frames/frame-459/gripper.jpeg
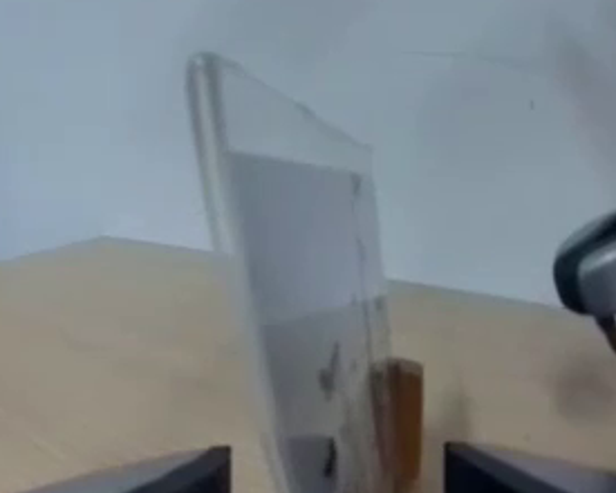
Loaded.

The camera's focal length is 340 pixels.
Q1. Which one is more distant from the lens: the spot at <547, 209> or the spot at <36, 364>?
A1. the spot at <547, 209>

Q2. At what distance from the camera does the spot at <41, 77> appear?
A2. 59.3 centimetres

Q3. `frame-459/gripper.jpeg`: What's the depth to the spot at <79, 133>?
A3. 57.7 centimetres

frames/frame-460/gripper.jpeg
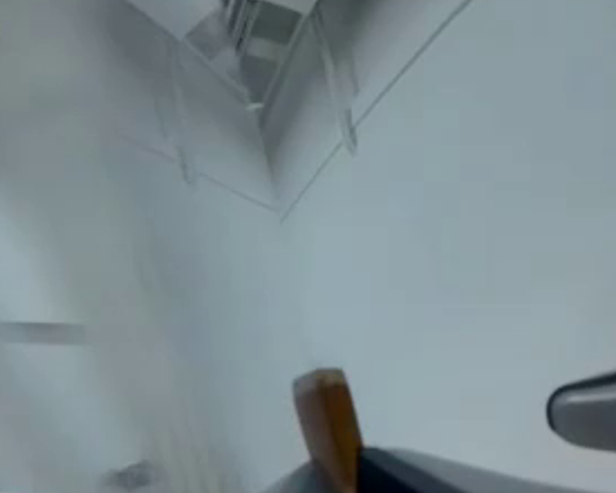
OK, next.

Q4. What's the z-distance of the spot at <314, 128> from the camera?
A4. 188.0 centimetres

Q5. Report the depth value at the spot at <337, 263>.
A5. 149.5 centimetres

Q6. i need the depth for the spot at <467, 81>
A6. 86.6 centimetres

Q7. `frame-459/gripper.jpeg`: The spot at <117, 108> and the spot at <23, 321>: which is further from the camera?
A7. the spot at <117, 108>

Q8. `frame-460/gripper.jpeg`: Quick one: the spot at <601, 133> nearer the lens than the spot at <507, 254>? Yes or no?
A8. yes

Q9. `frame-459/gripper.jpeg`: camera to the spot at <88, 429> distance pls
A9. 15.4 centimetres

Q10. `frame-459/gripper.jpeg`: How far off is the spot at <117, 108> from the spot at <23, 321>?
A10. 42.7 centimetres

